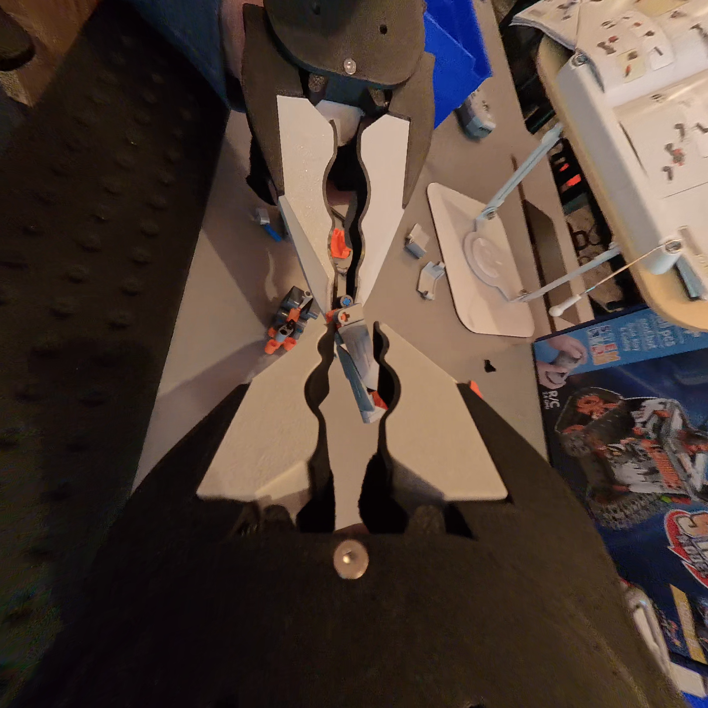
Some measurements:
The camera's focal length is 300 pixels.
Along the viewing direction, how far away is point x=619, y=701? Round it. 4 centimeters
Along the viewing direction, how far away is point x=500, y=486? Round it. 6 centimeters
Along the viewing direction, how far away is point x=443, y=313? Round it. 35 centimeters
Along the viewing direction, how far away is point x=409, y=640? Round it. 4 centimeters
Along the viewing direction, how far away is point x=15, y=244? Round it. 15 centimeters
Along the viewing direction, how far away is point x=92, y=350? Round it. 16 centimeters
